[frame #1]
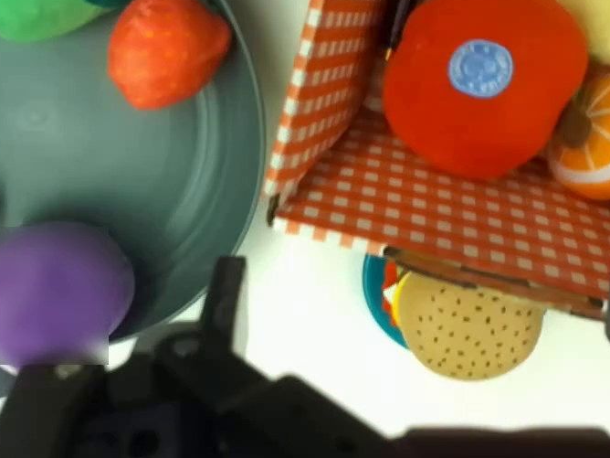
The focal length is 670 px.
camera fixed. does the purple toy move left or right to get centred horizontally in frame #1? right
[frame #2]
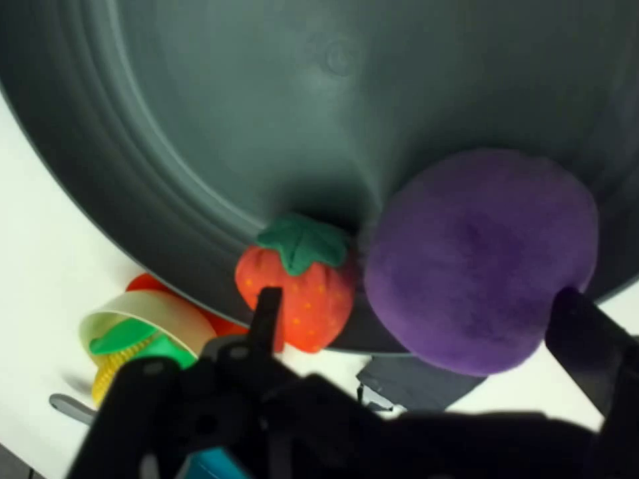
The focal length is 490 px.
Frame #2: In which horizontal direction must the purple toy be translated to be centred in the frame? left
